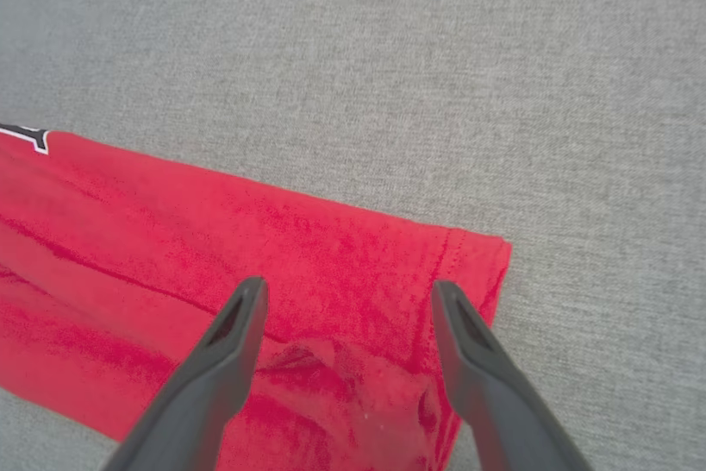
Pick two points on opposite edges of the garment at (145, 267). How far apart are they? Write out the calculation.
Actual size ≈ 12.3 cm
Opposite edges: (96, 428), (177, 163)
Size in the image = √((177 - 96)² + (428 - 163)²) = 277 px
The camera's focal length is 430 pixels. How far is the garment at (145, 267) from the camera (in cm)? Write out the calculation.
Distance from the camera = focal length × actual size / size in the image = 430 × 12.3 / 277 = 19.1 cm
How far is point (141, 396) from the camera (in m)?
0.179
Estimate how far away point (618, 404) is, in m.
0.131
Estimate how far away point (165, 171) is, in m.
0.196
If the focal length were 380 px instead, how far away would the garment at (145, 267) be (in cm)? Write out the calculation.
Distance from the camera = focal length × actual size / size in the image = 380 × 12.3 / 277 = 16.9 cm
